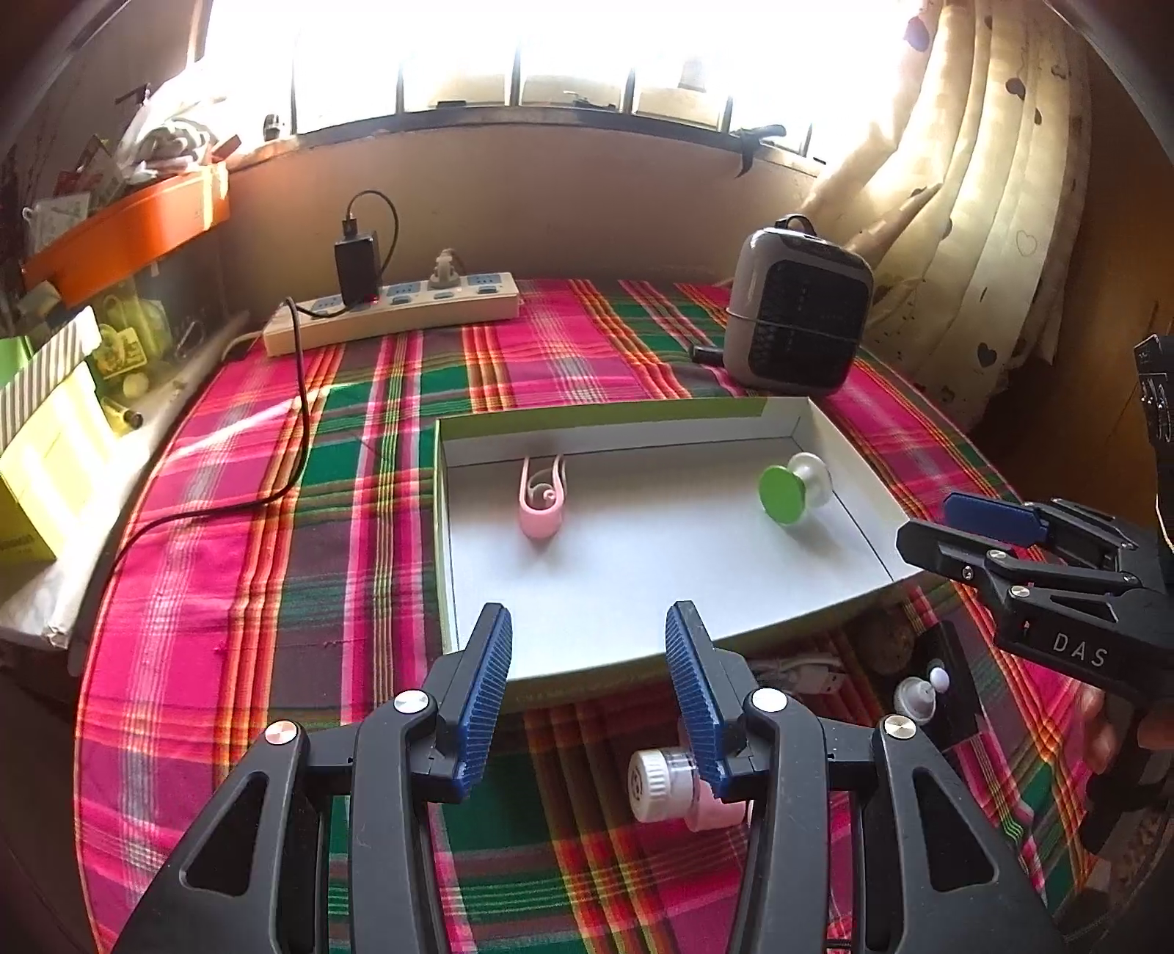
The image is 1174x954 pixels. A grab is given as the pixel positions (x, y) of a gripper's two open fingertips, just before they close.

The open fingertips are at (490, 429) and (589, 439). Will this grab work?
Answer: No

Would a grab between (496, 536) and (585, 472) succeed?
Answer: Yes

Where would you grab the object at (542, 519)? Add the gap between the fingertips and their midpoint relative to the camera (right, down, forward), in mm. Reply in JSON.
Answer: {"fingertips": [[500, 501], [585, 504]], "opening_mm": 43, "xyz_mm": [-23, 2, 232]}

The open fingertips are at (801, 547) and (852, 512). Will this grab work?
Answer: No

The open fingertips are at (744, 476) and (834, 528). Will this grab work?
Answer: Yes

